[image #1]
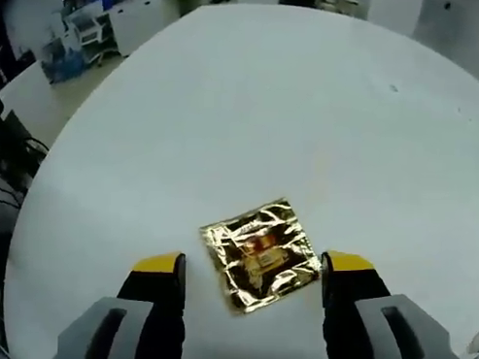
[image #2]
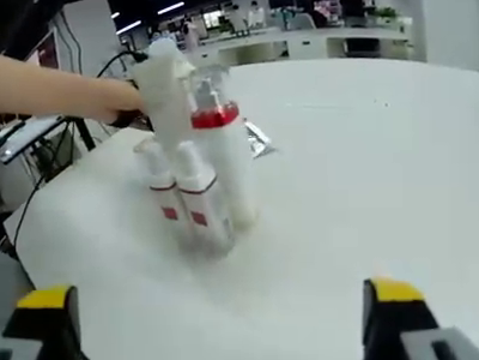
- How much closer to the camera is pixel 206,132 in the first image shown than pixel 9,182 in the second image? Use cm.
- 98.5 centimeters.
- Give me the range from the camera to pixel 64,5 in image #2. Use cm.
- Around 272.5 centimeters.
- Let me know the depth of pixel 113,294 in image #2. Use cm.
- Around 21.9 centimeters.
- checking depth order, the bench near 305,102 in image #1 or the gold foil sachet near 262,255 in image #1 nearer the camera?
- The gold foil sachet.
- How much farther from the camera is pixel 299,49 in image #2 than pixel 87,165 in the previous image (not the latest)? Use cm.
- 192.2 centimeters.
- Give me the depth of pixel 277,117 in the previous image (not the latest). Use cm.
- Around 19.3 centimeters.
